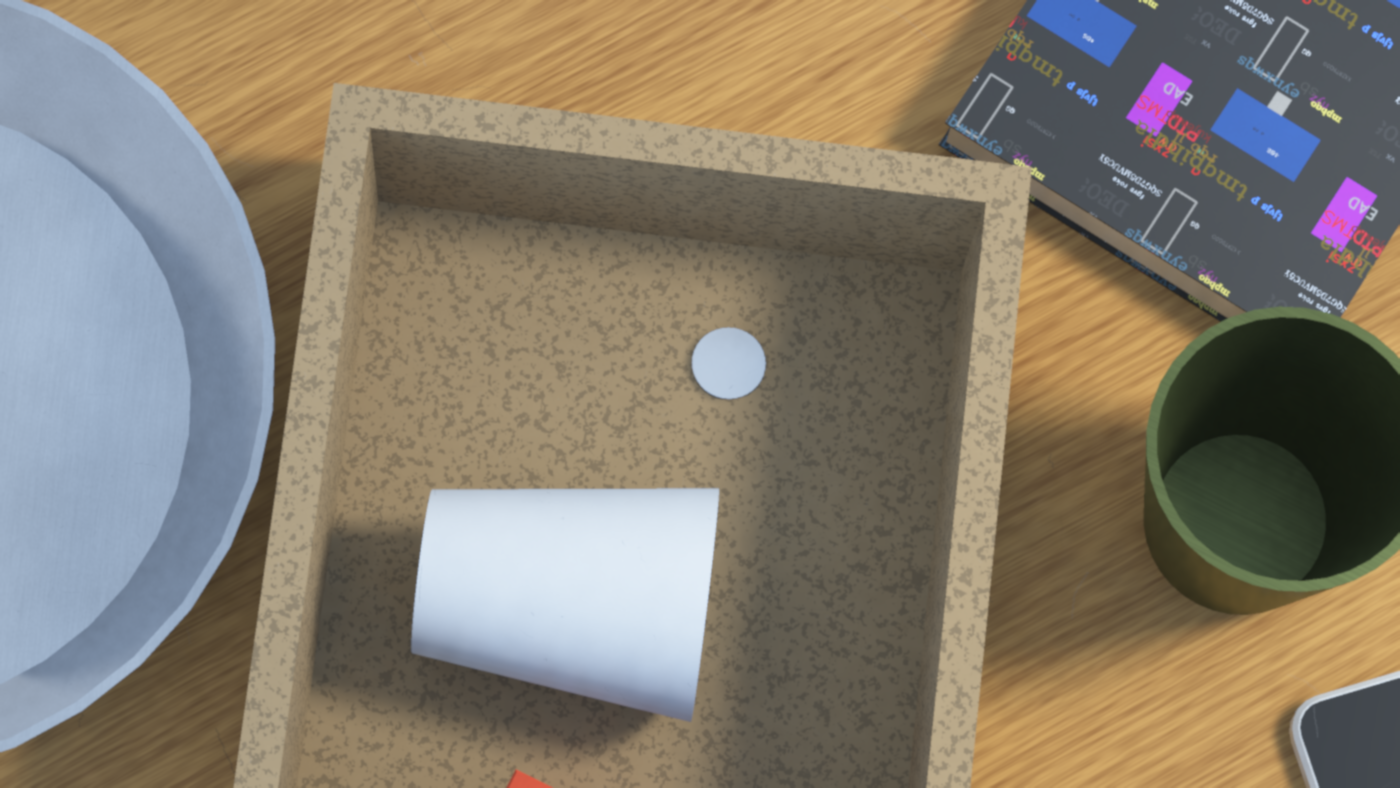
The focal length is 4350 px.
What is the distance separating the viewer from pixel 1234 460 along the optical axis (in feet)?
4.243

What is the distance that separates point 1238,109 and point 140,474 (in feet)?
1.129

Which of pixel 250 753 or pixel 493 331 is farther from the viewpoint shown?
pixel 493 331

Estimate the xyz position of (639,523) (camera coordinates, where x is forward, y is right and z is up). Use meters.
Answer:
(1.220, -0.017, -0.036)

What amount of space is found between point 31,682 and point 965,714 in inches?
10.66

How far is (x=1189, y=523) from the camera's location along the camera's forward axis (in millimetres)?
1288

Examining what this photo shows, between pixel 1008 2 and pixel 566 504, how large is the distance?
225mm

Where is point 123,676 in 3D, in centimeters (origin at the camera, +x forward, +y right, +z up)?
(122.2, -16.2, -7.9)

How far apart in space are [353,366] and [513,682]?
10.5 cm

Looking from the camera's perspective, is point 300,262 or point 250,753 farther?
point 300,262

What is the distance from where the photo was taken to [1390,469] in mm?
1234

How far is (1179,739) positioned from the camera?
127.6 centimetres

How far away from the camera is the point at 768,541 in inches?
50.49

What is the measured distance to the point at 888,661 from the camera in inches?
50.20

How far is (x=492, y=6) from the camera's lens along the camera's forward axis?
1323 mm

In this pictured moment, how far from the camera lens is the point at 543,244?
1302 millimetres

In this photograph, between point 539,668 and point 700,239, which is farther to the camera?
point 700,239
